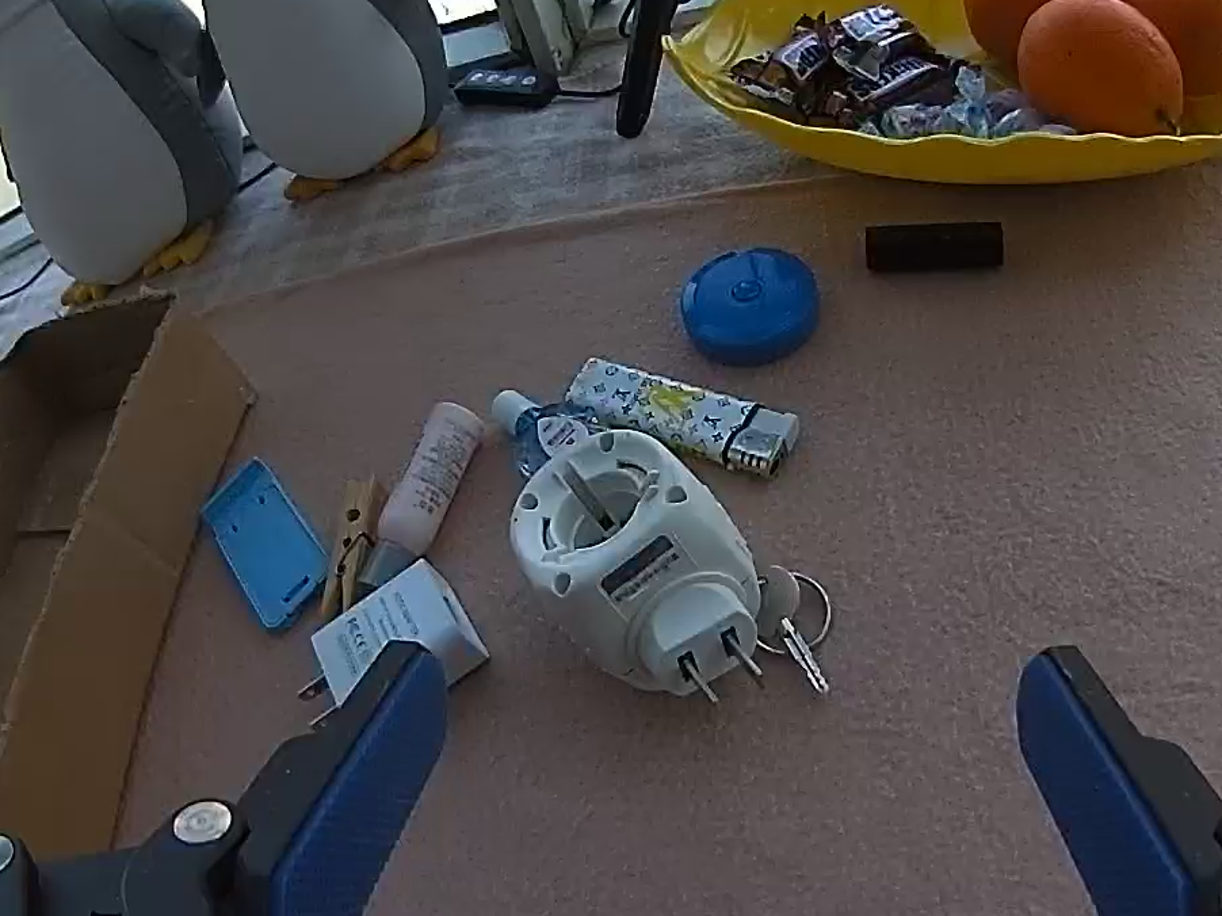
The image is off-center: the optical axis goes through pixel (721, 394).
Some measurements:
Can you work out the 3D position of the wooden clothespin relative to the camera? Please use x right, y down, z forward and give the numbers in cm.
(-12.9, 3.8, 26.9)
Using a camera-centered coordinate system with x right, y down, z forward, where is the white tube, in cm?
(-9.9, 1.4, 27.3)
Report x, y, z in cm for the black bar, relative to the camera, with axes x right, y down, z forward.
(7.5, -6.6, 29.7)
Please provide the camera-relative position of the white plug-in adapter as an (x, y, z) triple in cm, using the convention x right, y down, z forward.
(-2.1, 3.1, 20.0)
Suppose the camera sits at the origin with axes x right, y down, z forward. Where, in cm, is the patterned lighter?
(-1.4, -0.4, 27.3)
